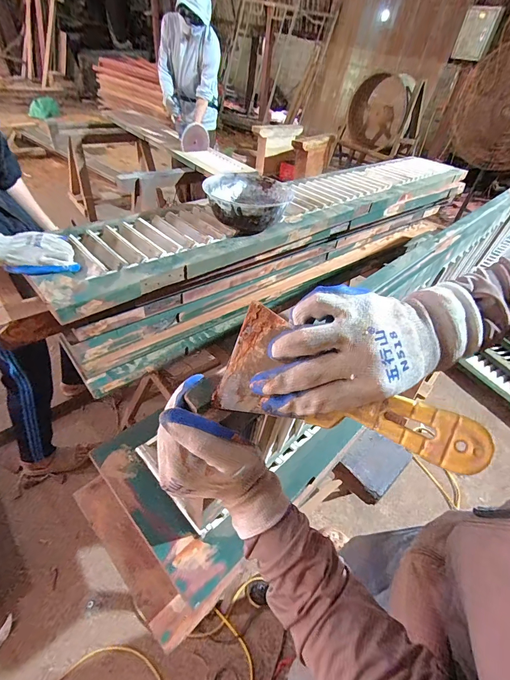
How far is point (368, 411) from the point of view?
0.248 m

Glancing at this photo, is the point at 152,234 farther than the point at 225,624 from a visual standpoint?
No

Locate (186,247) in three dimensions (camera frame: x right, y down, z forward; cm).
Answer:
(-14.4, -19.6, 69.7)

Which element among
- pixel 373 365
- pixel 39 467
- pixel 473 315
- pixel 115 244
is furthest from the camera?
pixel 39 467

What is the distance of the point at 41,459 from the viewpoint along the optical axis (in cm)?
124.0

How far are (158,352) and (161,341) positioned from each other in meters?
0.032

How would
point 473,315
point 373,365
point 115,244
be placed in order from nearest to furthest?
point 373,365 < point 473,315 < point 115,244

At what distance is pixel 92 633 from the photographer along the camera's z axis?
972 millimetres

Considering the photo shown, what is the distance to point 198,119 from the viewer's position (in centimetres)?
220.4

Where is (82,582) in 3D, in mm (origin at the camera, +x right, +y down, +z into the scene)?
(-555, 778, 1057)

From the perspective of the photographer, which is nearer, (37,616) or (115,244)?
(115,244)

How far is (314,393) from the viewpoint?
0.791 feet

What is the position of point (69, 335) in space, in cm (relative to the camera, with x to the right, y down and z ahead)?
(-40.2, -0.9, 71.2)

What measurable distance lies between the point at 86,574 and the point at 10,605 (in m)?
0.216

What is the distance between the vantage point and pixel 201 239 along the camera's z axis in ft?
2.408

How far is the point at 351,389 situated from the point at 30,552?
1.360 metres

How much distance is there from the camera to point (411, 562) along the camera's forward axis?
386mm

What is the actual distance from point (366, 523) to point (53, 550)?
1113 millimetres

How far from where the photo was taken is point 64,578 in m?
1.058

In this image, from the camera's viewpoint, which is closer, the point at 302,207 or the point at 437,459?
the point at 437,459

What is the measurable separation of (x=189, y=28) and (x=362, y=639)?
8.325 feet

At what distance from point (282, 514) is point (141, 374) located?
60.8 centimetres

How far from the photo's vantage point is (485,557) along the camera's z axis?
0.242 meters
